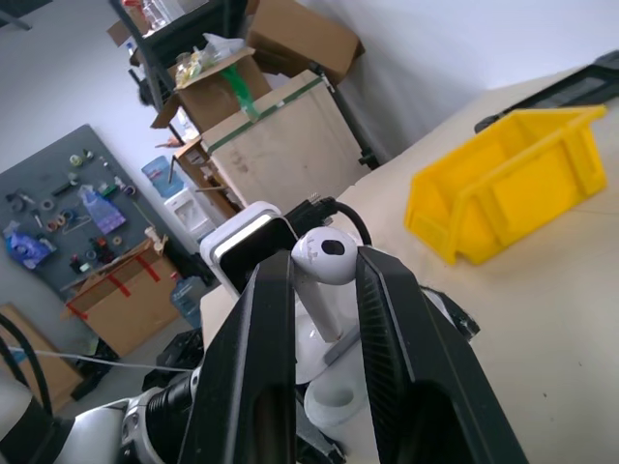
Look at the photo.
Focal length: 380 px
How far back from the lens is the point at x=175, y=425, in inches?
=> 10.4
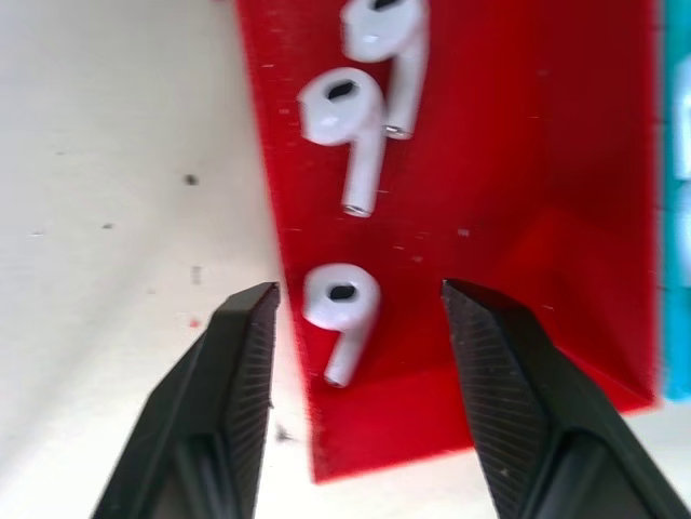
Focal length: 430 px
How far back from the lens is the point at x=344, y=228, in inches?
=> 4.8
